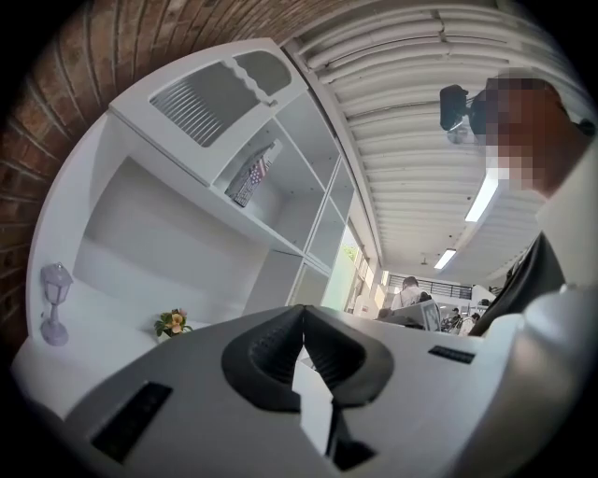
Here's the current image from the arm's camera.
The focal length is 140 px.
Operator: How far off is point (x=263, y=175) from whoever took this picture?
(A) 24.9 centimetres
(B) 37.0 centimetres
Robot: (B)
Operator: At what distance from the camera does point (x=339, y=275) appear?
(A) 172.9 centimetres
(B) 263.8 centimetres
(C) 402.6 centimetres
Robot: (B)
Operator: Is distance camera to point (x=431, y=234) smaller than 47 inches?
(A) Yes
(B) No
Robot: (B)
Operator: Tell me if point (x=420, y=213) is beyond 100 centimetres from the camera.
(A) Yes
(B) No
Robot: (A)
